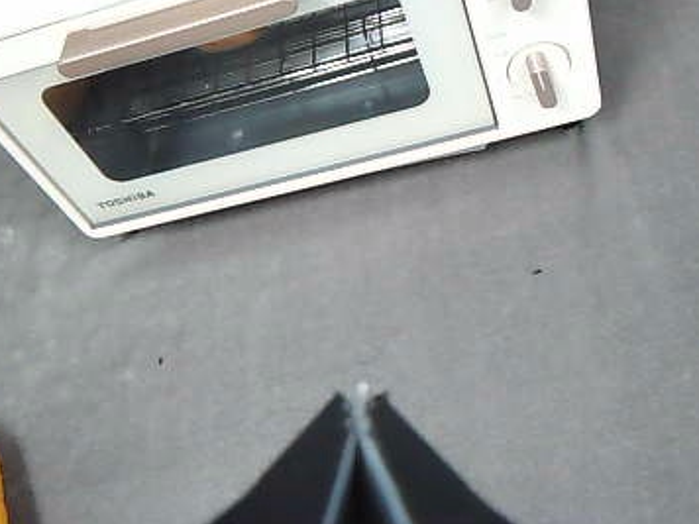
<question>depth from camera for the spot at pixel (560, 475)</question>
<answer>45.5 centimetres</answer>
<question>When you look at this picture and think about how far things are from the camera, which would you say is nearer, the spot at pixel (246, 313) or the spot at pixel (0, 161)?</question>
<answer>the spot at pixel (246, 313)</answer>
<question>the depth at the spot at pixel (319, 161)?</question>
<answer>57.5 centimetres</answer>
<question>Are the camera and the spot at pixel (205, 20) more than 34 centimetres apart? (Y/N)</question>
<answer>Y</answer>
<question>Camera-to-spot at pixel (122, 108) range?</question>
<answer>53.6 centimetres</answer>
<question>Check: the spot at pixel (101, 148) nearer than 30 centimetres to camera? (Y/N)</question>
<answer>N</answer>
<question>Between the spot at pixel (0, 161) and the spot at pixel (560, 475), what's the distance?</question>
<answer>52.9 centimetres</answer>
